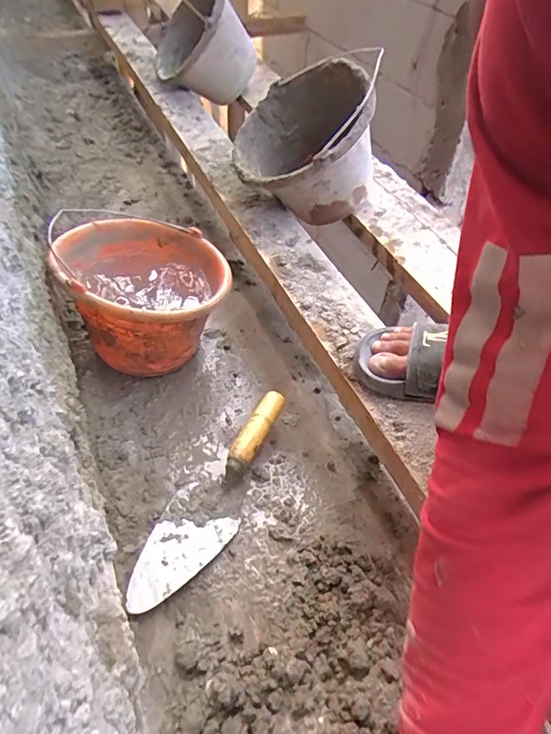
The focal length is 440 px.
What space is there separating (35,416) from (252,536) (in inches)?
12.41

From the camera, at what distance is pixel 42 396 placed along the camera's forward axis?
0.366 m

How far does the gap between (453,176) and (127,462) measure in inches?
46.14

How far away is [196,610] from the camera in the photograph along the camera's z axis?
1.570ft

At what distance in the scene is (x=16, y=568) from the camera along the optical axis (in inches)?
7.52

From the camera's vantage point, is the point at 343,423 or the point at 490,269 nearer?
the point at 490,269

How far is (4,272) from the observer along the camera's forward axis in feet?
1.290

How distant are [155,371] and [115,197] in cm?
57.7

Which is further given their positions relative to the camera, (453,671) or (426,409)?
(426,409)

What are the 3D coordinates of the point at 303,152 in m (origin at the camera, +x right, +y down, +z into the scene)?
(0.051, -0.392, 0.834)

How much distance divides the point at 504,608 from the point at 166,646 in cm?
36.0

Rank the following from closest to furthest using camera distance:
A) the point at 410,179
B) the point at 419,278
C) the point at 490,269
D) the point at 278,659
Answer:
the point at 490,269
the point at 278,659
the point at 419,278
the point at 410,179

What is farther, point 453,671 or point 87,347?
point 87,347

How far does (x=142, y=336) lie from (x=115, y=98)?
1298 millimetres

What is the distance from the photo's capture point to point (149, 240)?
740 mm

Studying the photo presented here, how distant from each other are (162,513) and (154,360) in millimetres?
226

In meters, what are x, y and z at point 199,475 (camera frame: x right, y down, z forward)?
(-0.102, 0.146, 0.593)

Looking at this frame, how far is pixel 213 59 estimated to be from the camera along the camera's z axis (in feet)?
3.338

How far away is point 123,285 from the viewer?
2.199ft

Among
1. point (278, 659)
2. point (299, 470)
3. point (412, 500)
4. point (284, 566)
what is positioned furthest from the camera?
point (299, 470)

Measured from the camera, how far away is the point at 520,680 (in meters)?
0.221

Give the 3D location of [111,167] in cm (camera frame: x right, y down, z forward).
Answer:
(-42.3, -51.4, 118.5)

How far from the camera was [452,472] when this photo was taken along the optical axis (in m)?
0.246
